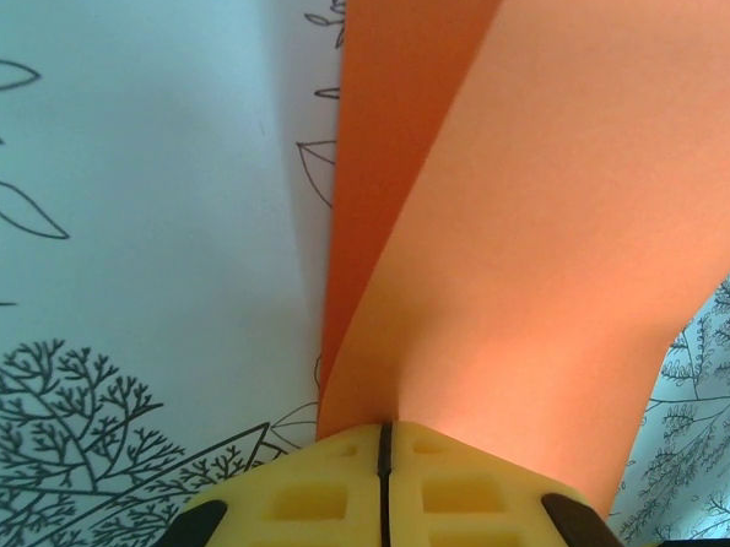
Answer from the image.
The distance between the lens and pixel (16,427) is 0.063 m.
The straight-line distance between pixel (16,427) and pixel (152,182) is 0.037 m.
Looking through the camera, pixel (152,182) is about 0.061 m away.
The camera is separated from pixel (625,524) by 0.154 m.
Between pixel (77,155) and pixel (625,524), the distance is 0.182 m.
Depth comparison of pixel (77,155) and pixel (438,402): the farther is pixel (438,402).
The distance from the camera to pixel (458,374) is 0.093 m.
